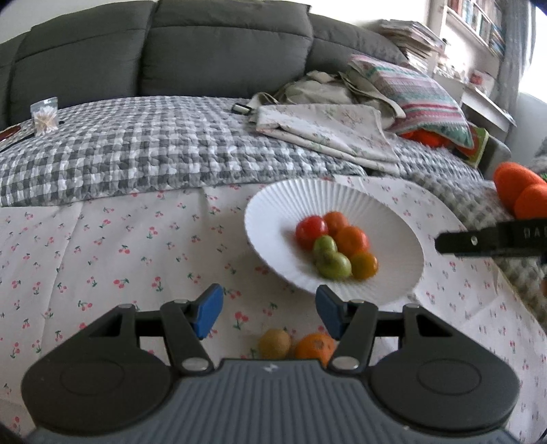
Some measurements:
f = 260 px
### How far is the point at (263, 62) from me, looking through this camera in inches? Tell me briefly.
Around 27.8 inches.

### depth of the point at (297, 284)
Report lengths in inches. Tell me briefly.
Around 7.8 inches.

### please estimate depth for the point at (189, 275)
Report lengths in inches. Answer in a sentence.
It's about 9.4 inches away.

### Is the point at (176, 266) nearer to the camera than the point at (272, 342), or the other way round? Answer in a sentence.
The nearer one is the point at (272, 342).

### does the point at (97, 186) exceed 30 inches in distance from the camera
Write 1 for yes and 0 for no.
0

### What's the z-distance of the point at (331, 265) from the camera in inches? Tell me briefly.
Estimated at 9.1 inches.

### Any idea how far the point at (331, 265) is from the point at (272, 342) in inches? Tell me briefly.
Straight line: 3.5 inches.

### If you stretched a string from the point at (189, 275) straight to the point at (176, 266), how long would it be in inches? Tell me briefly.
roughly 0.7 inches

